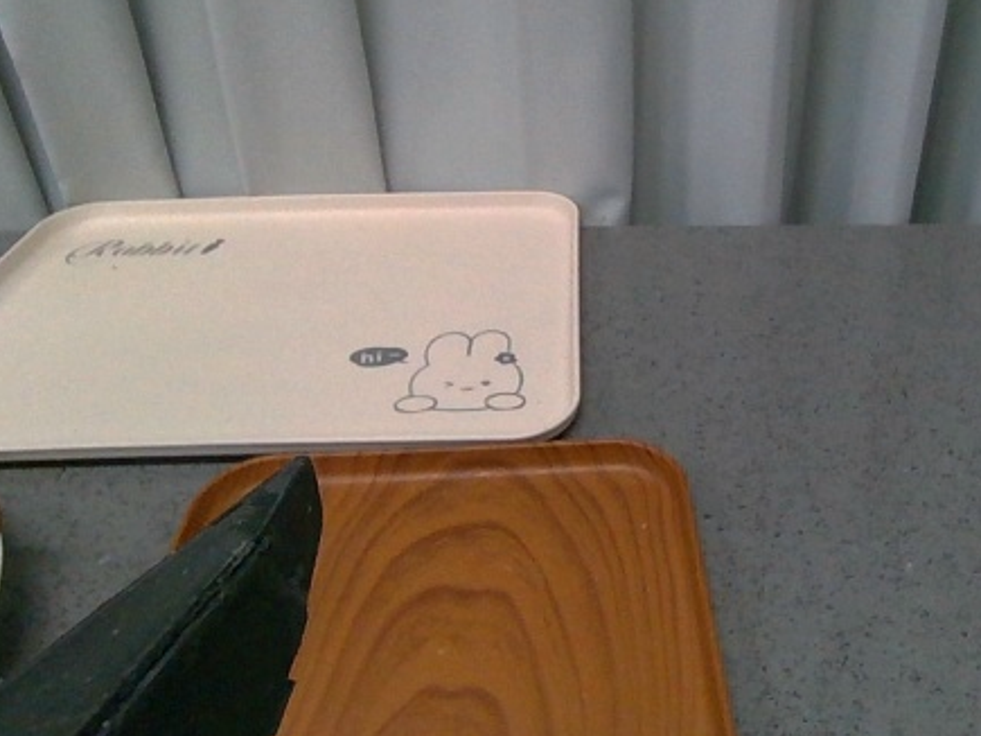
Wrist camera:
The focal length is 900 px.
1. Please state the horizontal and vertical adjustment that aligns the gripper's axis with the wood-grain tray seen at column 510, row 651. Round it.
left by 4 cm / down by 23 cm
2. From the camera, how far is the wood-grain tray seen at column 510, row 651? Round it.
34 cm
